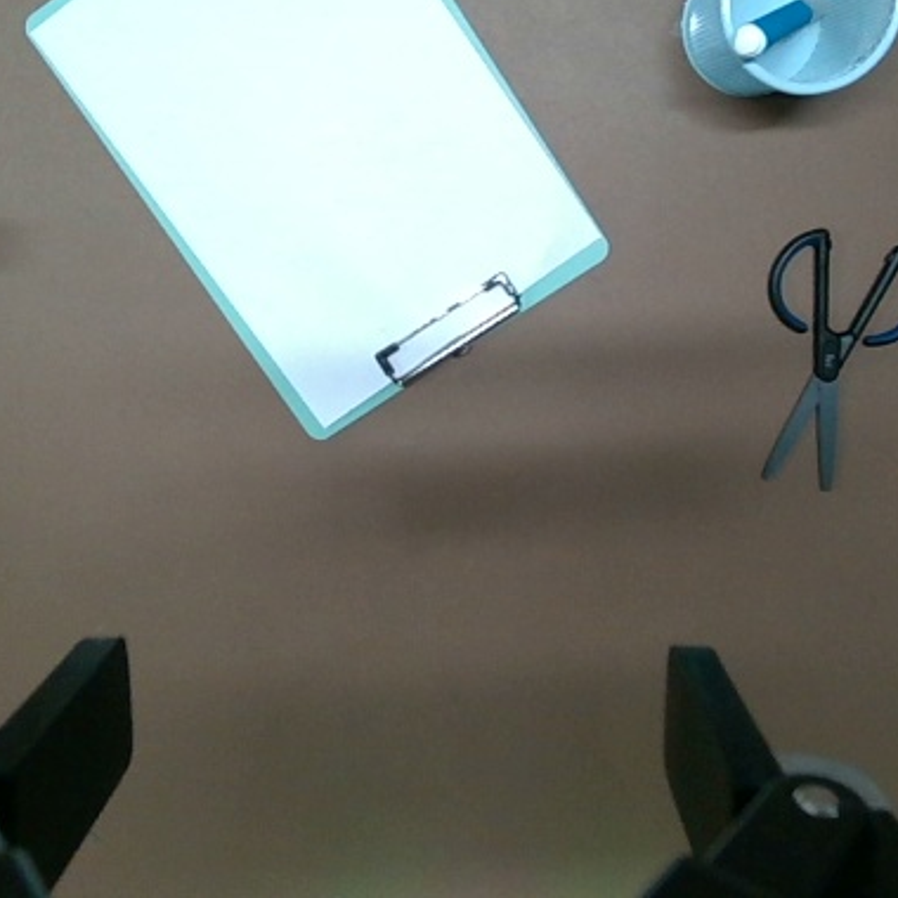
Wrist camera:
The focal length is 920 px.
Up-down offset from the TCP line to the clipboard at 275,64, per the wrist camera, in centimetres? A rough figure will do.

18 cm up

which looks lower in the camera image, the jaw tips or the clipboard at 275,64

The jaw tips

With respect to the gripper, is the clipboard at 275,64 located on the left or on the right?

Left

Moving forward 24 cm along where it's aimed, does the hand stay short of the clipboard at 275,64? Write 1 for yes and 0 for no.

1

